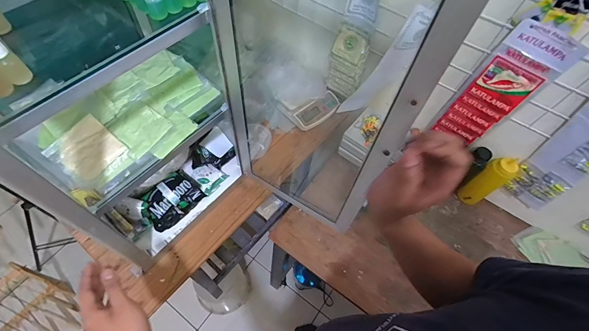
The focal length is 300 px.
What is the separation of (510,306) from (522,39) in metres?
0.525

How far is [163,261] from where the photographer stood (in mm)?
667

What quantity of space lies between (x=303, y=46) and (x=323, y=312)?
1.138 metres

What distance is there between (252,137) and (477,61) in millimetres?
543

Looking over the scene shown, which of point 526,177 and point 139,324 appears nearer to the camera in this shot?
point 139,324

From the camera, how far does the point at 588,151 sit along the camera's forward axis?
622 millimetres

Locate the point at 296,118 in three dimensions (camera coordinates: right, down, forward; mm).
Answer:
(4, -137, 876)

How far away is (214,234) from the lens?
0.721 metres

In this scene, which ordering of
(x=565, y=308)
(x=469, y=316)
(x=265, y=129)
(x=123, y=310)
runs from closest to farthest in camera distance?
1. (x=565, y=308)
2. (x=469, y=316)
3. (x=123, y=310)
4. (x=265, y=129)

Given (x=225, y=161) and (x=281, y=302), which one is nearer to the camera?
(x=225, y=161)

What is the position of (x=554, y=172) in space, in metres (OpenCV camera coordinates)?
(0.578, 0.017, 0.705)

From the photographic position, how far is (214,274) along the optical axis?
108.3cm

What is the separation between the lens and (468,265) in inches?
16.27

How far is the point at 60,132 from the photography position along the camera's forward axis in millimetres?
501

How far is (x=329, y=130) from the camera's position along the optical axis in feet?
3.014

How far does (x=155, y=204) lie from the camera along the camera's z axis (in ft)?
2.100

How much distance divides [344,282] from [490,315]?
0.543 metres

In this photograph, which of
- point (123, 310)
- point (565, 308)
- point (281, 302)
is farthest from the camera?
point (281, 302)

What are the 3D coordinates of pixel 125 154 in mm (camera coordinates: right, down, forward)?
(-295, -19, 507)

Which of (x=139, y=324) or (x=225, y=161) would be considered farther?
(x=225, y=161)

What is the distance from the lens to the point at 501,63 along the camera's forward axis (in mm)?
625

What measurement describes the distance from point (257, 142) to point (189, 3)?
1.485ft

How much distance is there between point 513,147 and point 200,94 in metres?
0.734
